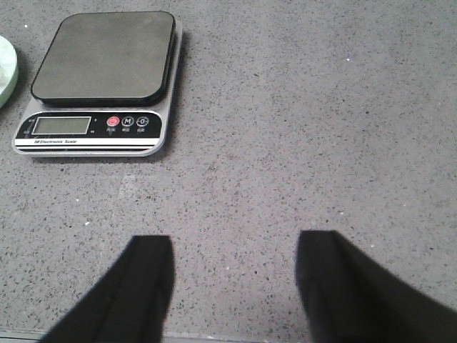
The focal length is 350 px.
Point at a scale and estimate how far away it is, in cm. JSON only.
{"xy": [103, 83], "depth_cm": 35.7}
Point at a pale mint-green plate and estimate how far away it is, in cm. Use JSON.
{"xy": [10, 64], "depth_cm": 40.5}
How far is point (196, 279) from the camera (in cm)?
27.7
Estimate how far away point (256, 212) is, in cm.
30.6
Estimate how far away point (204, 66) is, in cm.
41.5
